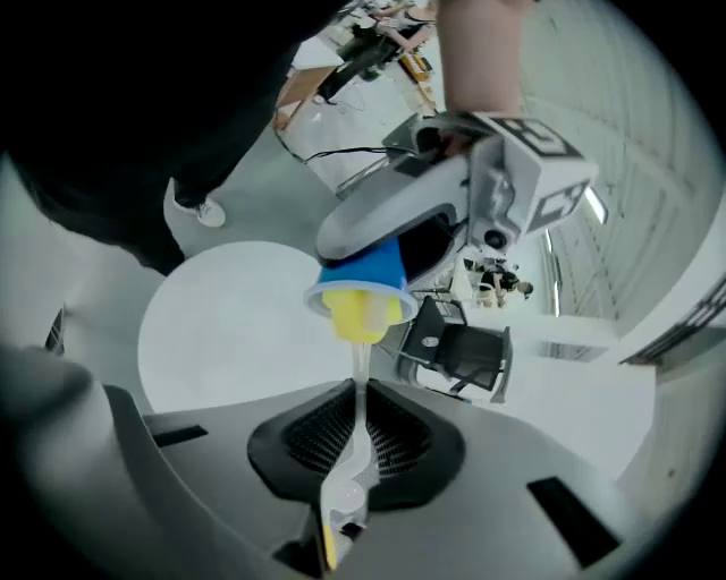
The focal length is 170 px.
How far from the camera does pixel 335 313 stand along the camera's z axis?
0.102m

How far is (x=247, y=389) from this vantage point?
0.265 m

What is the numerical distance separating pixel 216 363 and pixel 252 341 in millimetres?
79

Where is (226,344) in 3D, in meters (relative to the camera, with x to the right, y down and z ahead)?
(-0.248, 0.091, 0.254)

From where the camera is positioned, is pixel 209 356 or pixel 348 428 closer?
pixel 348 428

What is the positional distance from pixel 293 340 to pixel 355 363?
0.946 feet

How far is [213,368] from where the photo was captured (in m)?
0.232

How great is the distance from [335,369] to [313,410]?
1.215 feet

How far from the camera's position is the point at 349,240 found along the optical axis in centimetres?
8.5

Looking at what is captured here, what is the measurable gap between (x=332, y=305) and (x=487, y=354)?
1.568 meters

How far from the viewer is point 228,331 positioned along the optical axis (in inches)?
10.26

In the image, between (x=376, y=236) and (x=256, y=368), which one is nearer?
(x=376, y=236)

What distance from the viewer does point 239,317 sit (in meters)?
0.279

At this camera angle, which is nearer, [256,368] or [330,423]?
[330,423]

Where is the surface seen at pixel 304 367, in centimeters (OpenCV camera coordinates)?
(-13.3, 16.5, 35.7)

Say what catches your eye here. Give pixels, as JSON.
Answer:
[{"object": "brush", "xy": [359, 453]}]

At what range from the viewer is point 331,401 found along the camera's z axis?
8.4cm

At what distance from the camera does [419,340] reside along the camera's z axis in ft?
4.041
